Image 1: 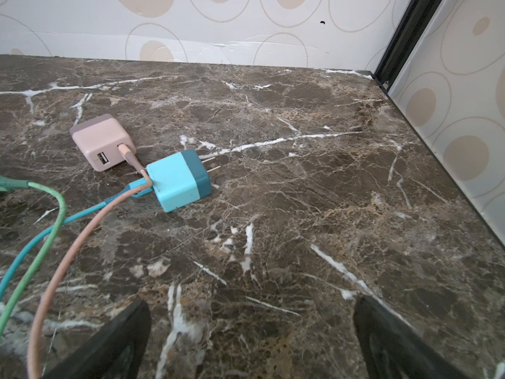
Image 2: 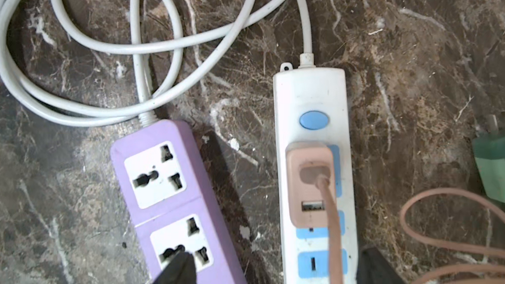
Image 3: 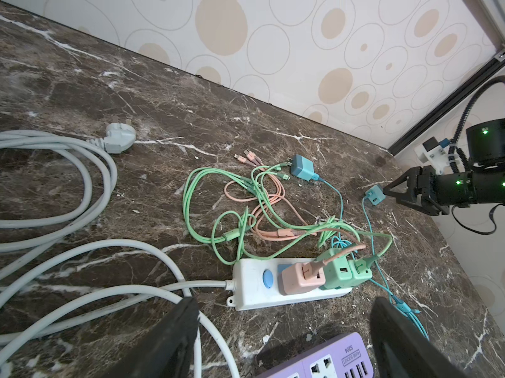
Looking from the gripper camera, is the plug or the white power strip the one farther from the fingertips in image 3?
plug
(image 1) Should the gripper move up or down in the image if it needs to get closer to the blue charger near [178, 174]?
up
